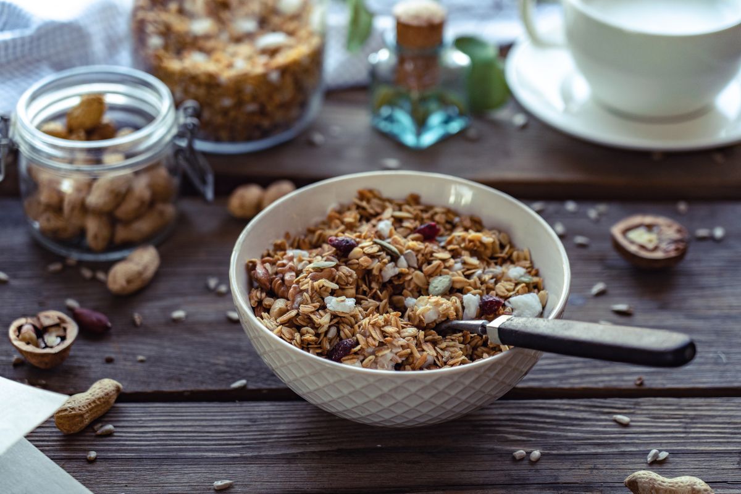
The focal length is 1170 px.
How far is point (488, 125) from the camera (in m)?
0.770
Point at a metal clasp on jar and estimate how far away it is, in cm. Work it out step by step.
Location: (189, 152)
Endpoints: (183, 101), (209, 201)
Size in pixels = √((209 - 183)² + (201 - 101)²) = 103 px
Actual size ≈ 6.0 cm
Depth = focal length × actual size / size in pixels = 1170 × 6.0 / 103 = 68.2 cm
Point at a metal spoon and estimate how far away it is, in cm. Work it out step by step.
Location: (584, 340)
Endpoints: (435, 326), (693, 351)
Size in pixels = √((693 - 435)² + (351 - 326)²) = 259 px
Actual size ≈ 10.6 cm
Depth = focal length × actual size / size in pixels = 1170 × 10.6 / 259 = 47.9 cm
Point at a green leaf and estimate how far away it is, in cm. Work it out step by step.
Location: (484, 74)
Endpoints: (473, 37), (493, 108)
Size in pixels = √((493 - 473)² + (108 - 37)²) = 74 px
Actual size ≈ 4.8 cm
Depth = focal length × actual size / size in pixels = 1170 × 4.8 / 74 = 75.9 cm
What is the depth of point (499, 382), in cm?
51.9
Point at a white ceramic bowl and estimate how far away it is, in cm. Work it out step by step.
Location: (392, 385)
Endpoints: (244, 325), (567, 283)
Size in pixels = √((567 - 244)² + (325 - 283)²) = 326 px
Actual size ≈ 14.7 cm
Depth = focal length × actual size / size in pixels = 1170 × 14.7 / 326 = 52.8 cm
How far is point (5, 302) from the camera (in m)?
0.632
